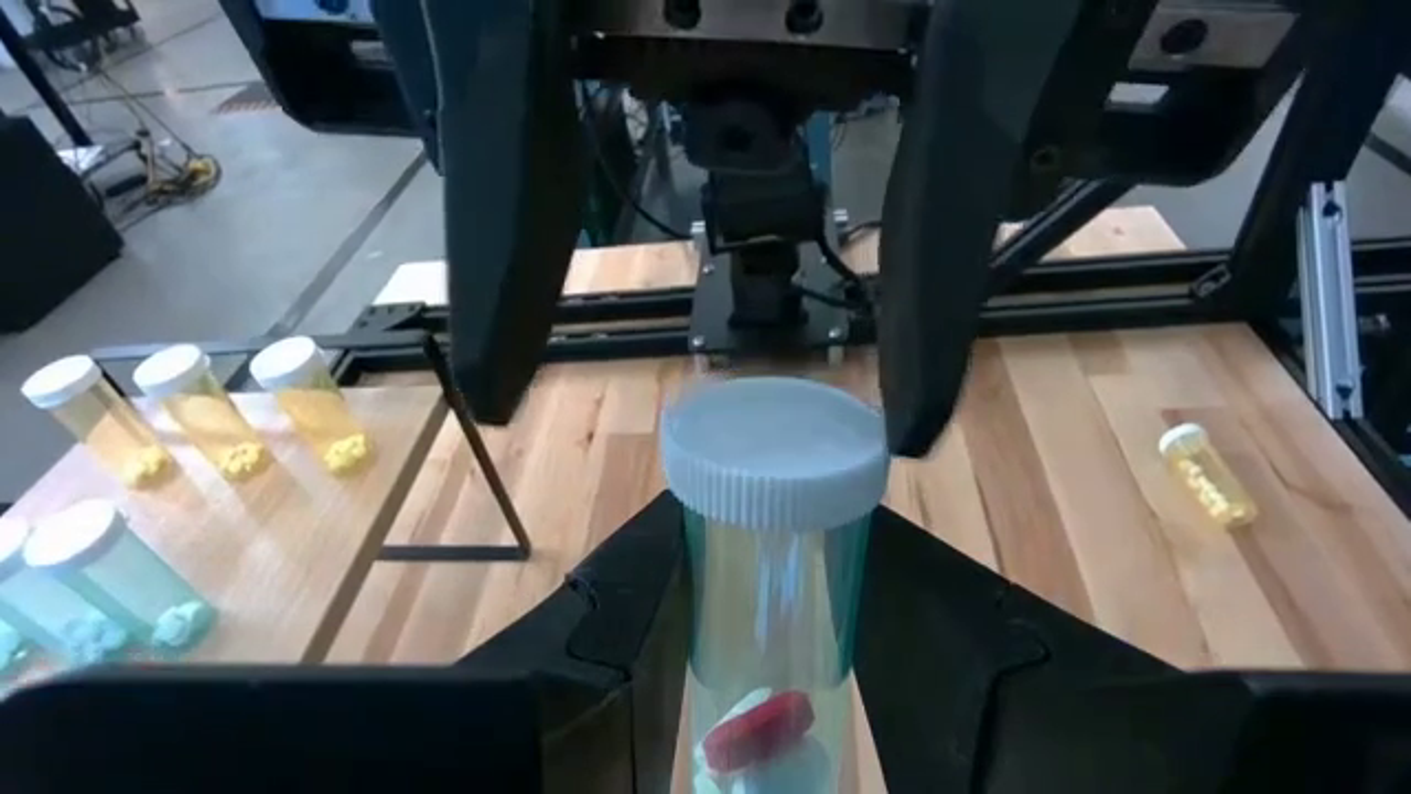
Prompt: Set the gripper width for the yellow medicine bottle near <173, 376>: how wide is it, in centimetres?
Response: My estimate is 2.4 centimetres.

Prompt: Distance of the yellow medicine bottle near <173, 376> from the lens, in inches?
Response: It's roughly 11.7 inches from the lens.

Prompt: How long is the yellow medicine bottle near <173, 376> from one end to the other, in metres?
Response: I'd put the yellow medicine bottle near <173, 376> at 0.065 metres.

